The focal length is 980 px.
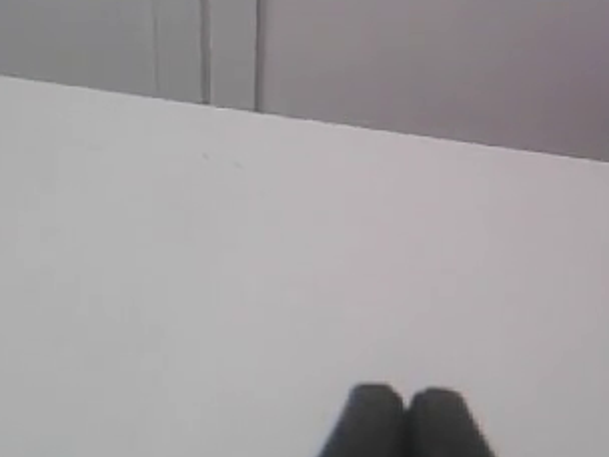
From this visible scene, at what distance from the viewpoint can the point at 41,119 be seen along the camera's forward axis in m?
0.711

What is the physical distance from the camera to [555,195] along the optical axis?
25.99 inches

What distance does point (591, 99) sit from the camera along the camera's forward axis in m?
1.126

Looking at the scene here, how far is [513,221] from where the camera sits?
2.086 ft

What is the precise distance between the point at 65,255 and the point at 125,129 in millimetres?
139

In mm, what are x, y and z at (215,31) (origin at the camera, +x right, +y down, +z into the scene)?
(-104, -233, 1179)

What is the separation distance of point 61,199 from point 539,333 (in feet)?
1.008

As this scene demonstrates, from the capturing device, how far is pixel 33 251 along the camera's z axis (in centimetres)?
59.7

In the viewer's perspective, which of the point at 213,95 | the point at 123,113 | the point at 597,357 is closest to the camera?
the point at 597,357

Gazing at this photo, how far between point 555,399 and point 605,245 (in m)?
0.145

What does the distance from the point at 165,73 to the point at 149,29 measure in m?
0.058

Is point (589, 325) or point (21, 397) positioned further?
point (589, 325)

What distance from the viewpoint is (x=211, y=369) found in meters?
0.526

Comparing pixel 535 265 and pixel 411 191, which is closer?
pixel 535 265

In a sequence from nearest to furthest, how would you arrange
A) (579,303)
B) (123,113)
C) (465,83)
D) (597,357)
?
(597,357) → (579,303) → (123,113) → (465,83)

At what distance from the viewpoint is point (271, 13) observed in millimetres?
1151

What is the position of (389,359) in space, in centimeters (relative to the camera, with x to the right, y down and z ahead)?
(4.6, 7.1, 53.4)

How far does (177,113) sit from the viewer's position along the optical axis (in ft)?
2.372

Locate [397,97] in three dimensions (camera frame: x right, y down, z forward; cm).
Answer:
(11.1, -15.8, 117.6)

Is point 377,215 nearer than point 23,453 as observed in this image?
No

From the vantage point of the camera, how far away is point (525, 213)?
0.642 m

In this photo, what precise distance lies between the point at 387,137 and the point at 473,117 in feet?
1.594

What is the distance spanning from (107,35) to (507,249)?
0.749 metres
